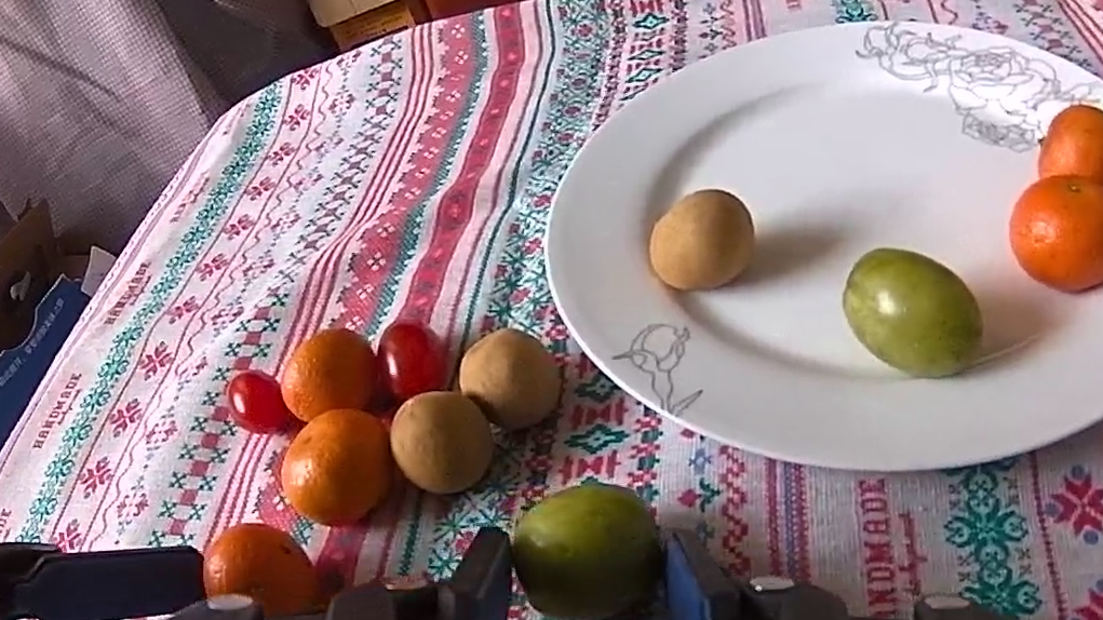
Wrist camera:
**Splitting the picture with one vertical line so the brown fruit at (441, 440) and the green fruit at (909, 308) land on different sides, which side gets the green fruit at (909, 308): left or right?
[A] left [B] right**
[B] right

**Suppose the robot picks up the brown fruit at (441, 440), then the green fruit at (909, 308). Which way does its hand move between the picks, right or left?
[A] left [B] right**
[B] right

